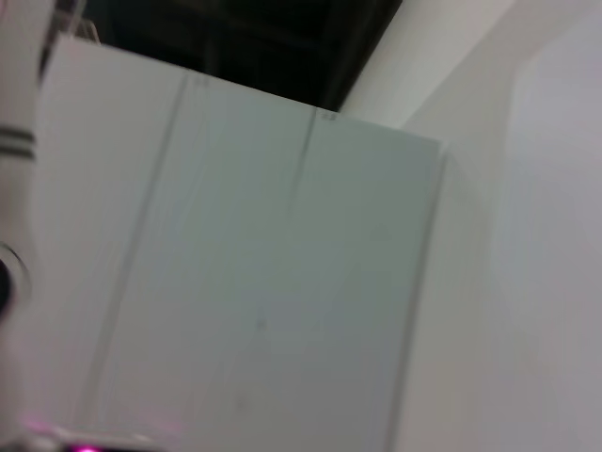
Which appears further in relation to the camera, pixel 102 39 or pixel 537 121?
pixel 102 39

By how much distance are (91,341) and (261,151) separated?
0.554 m

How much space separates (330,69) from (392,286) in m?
2.246

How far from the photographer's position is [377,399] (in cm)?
121.1

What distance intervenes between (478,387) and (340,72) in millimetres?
2266

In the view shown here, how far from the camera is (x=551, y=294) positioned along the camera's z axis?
0.772 meters

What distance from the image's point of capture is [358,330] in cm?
124.5

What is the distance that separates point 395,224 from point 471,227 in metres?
0.263

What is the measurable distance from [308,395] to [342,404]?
0.073 m

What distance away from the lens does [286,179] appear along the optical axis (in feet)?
4.337

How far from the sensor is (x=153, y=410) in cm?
116.5

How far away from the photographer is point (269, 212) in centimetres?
129.5

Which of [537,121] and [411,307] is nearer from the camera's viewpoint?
[537,121]

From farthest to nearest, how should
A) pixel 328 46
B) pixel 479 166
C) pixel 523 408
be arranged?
pixel 328 46
pixel 479 166
pixel 523 408

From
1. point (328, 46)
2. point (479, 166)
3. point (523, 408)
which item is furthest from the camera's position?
point (328, 46)

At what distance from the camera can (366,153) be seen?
135.9 centimetres

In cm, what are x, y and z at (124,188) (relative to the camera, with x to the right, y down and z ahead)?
(-40.5, -8.8, 126.8)

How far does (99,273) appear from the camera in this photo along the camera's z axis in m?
1.215

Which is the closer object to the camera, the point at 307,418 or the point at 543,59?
the point at 543,59

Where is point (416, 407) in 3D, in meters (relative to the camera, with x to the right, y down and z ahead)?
(0.217, 0.357, 1.145)

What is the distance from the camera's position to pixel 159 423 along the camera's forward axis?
1.161 meters

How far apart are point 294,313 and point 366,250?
217mm

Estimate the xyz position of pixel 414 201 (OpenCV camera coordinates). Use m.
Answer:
(0.251, -0.064, 1.336)
